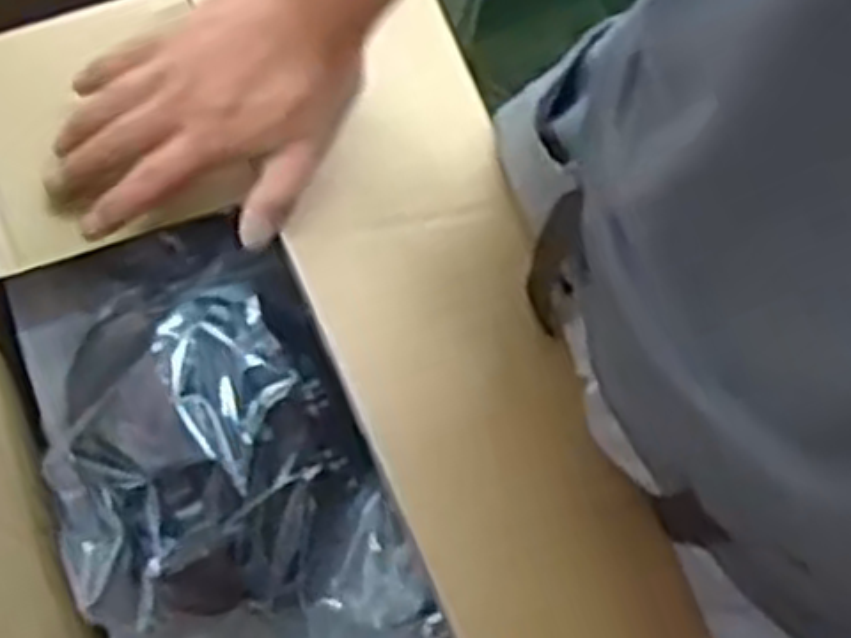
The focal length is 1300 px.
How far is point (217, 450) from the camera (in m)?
0.65
